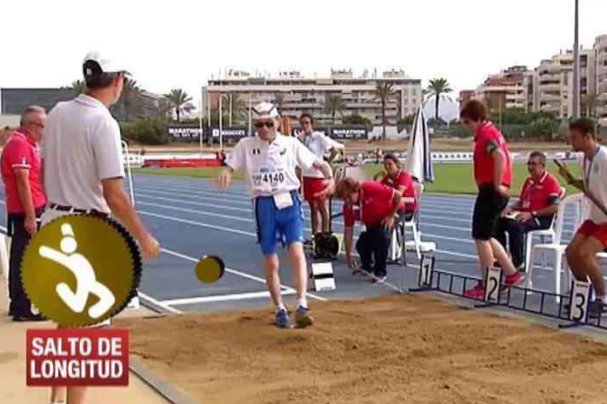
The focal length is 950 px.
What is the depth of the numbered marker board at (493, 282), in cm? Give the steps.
Opposite edges: (495, 266), (490, 302)
Physical size: about 32.0 cm
Size in the image = sqrt((495 - 490)^2 + (302 - 266)^2) = 36 px
Depth = focal length * physical size / size in the image = 950 * 32.0 / 36 = 844.4 cm
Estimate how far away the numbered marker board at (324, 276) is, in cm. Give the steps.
Opposite edges: (322, 261), (322, 291)
Physical size: about 29.1 cm
Size in the image = 291 - 261 = 30 px
Depth = focal length * physical size / size in the image = 950 * 29.1 / 30 = 921.5 cm
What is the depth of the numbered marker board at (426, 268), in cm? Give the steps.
Opposite edges: (428, 253), (424, 287)
Physical size: about 34.4 cm
Size in the image = sqrt((428 - 424)^2 + (287 - 253)^2) = 34 px
Depth = focal length * physical size / size in the image = 950 * 34.4 / 34 = 961.2 cm
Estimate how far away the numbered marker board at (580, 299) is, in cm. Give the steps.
Opposite edges: (581, 281), (577, 321)
Physical size: about 31.4 cm
Size in the image = sqrt((581 - 577)^2 + (321 - 281)^2) = 40 px
Depth = focal length * physical size / size in the image = 950 * 31.4 / 40 = 745.8 cm
